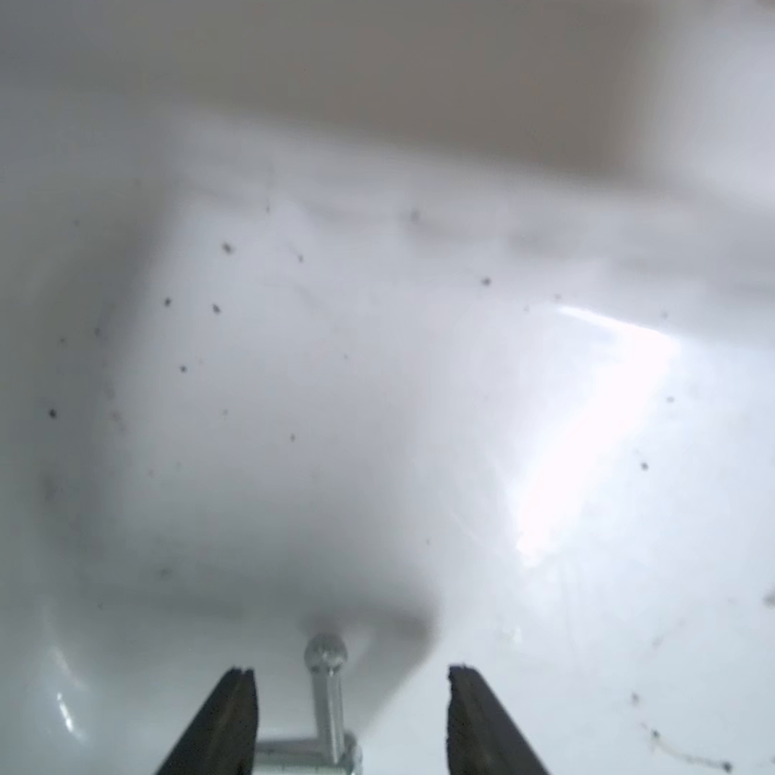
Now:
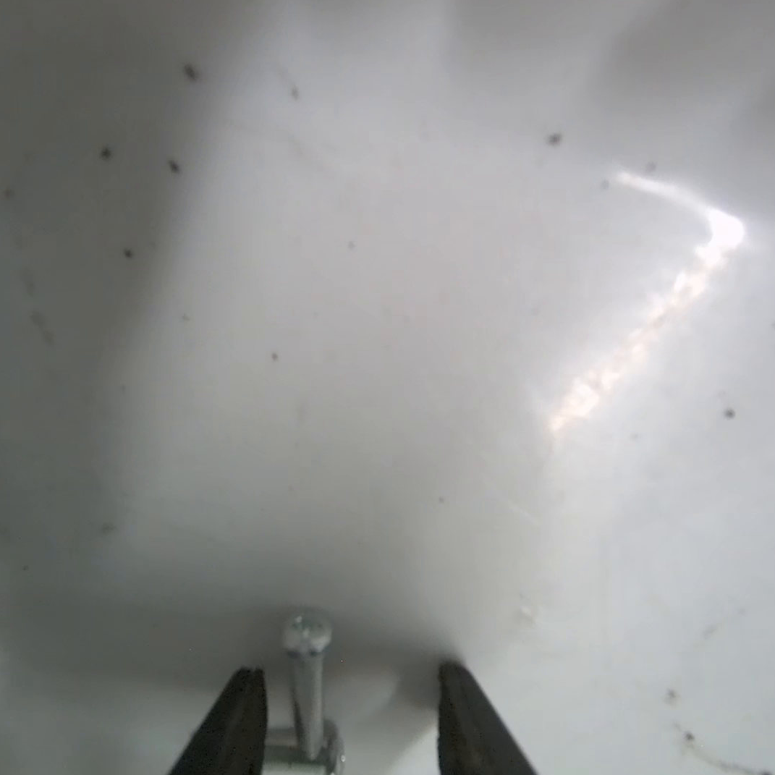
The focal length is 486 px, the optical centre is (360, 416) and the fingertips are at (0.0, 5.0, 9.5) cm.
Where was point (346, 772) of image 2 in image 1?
[366, 774]
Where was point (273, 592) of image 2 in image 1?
[303, 617]
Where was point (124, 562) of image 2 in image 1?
[176, 596]
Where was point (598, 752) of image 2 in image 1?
[589, 750]
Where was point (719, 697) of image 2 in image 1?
[676, 698]
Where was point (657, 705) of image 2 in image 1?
[624, 707]
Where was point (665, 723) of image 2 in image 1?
[633, 723]
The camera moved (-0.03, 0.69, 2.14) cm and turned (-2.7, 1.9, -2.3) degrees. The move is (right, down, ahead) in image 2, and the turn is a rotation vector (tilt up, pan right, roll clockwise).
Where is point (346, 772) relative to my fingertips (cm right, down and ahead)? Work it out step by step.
In image 1: (366, 774)
Lens distortion: small, but non-square pixels can throw off triangulation
Depth ≈ 10.3 cm
Right of the camera ≈ -0.3 cm
Down from the camera ≈ 7.1 cm
Offset = (right, down, depth) - fingertips = (-0.3, 7.1, 10.3) - (0.0, 5.0, 9.5) = (-0.3, 2.1, 0.8) cm
Between the fingers? no
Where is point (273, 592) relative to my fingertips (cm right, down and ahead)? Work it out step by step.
In image 1: (303, 617)
Lens distortion: small
With the camera's turn undone = (303, 617) rotated by (2.7, -1.9, 2.3) degrees = (280, 589)
Disparity in x = 280 - 273 = 7 px, too small to triangulate
Depth ≈ 8.7 cm
Right of the camera ≈ -1.6 cm
Down from the camera ≈ 3.0 cm
Offset = (right, down, depth) - fingertips = (-1.6, 3.0, 8.7) - (0.0, 5.0, 9.5) = (-1.6, -2.0, -0.8) cm
Between the fingers? no
